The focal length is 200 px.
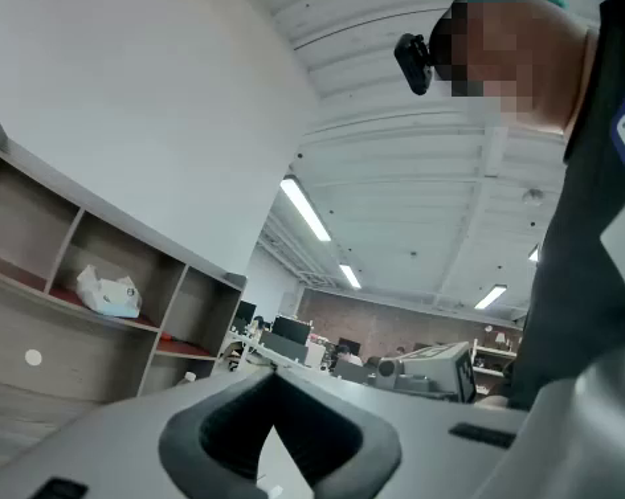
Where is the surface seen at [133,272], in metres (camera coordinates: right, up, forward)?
(-0.541, -0.054, 0.456)

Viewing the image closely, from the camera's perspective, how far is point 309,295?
589.7 cm

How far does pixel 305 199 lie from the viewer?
2.210 metres

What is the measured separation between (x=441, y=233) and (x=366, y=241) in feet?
4.027

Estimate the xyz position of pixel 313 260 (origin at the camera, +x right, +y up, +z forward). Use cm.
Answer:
(2.1, -25.1, 481.5)

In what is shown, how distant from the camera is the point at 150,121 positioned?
475mm

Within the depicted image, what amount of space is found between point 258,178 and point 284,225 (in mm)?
2879

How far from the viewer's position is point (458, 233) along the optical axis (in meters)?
2.610

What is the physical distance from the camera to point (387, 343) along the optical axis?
189.57 inches

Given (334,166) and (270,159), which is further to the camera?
(334,166)

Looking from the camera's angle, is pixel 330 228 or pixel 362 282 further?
pixel 362 282

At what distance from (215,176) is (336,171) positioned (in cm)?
184.1

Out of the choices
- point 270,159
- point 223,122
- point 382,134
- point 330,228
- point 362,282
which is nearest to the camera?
point 223,122

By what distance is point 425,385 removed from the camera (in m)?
0.144

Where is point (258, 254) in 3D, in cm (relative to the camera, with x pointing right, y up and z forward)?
(-119.9, -10.7, 438.3)

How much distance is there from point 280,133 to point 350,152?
1.151 metres

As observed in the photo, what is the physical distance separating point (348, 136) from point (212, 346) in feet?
6.747

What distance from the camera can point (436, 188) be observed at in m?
2.108

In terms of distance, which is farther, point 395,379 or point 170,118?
point 170,118

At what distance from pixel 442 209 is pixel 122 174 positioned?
2.908 meters

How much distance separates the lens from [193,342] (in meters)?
0.650

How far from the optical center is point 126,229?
353 millimetres

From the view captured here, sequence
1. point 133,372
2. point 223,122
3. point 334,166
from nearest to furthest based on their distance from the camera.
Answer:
point 133,372, point 223,122, point 334,166
